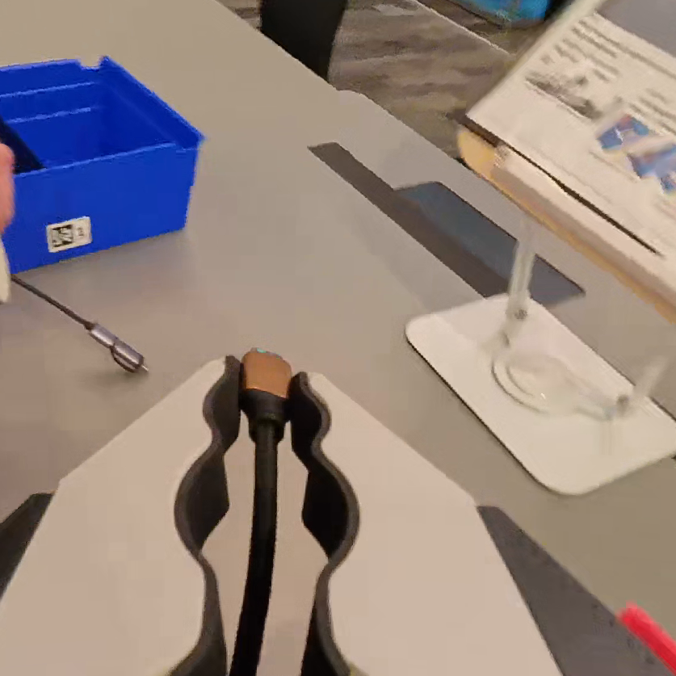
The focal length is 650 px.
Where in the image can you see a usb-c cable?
(263, 501)

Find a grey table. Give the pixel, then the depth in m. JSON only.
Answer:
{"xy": [242, 207], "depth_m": 0.768}

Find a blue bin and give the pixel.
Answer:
(91, 157)

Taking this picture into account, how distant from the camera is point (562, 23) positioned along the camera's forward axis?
58.4cm

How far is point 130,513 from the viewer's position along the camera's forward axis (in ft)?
0.280

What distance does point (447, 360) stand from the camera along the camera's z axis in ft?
2.042

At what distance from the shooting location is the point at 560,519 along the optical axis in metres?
0.508

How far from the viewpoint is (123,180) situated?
2.023ft

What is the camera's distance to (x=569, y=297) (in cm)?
75.0

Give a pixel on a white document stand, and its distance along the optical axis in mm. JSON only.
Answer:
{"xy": [544, 400], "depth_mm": 597}

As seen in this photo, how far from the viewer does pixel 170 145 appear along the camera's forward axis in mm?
629
